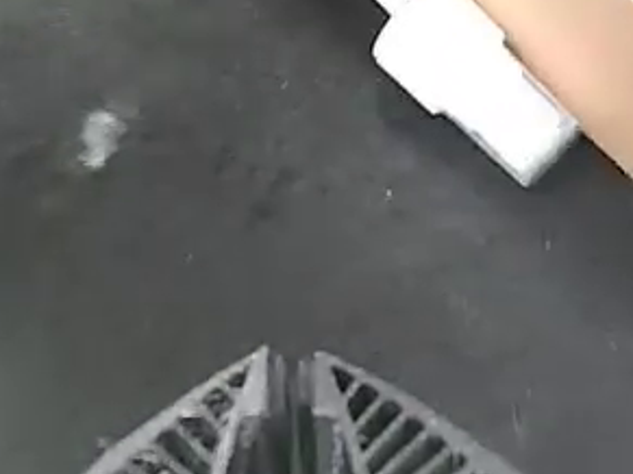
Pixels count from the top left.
I need the actual distance from the point at (x=464, y=85) to the point at (x=531, y=166), not the on-screen one. Give it in centimetres. Just the number.
2.1
What's the straight distance from the point at (x=390, y=466) over to the point at (x=612, y=427) (centimetres)? Just the number.
8.9
Tell me the distance from the viewpoint to the point at (x=520, y=346). Give it in centimetres. Just the number.
19.1
How far back from the lens is the point at (x=394, y=48) (centimetres)? Just the number.
20.0
How far away from the viewer does the point at (x=390, y=466) sit (centimetres)? Just the number.
11.1
Estimate the distance from the camera to the point at (x=464, y=85). Give it in centimetres. Just the number.
19.4
